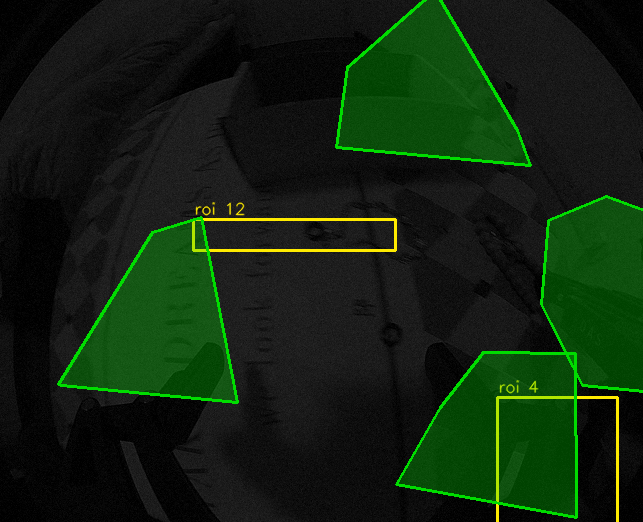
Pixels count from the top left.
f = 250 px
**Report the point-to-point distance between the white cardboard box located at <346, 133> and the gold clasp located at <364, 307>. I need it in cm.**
About 11.9 cm apart.

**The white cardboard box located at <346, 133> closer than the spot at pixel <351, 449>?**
No.

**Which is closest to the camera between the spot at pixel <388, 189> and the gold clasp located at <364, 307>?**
The gold clasp located at <364, 307> is closer.

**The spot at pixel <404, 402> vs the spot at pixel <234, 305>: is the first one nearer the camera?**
Yes.

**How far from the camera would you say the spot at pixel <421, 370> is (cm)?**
Its depth is about 13.2 cm.

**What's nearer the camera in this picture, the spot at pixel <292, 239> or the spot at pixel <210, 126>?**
Should be the spot at pixel <292, 239>.

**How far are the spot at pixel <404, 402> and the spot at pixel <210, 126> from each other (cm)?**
My estimate is 32.9 cm.

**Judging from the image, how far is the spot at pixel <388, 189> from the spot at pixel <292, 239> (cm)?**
8.6 cm or so.

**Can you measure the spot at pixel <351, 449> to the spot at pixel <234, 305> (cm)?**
Around 11.6 cm, point to point.

